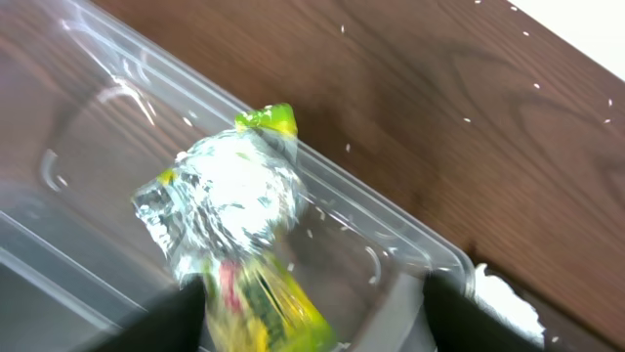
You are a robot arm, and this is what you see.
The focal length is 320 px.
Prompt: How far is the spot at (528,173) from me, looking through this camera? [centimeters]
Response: The spot at (528,173) sits about 30.6 cm away.

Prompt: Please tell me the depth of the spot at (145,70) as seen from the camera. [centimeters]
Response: 27.4 cm, roughly.

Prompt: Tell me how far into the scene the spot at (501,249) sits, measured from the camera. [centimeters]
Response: 28.8 cm.

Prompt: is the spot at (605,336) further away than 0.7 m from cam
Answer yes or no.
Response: no

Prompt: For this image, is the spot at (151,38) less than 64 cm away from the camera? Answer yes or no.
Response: yes

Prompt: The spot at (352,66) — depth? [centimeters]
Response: Its depth is about 30.2 cm.

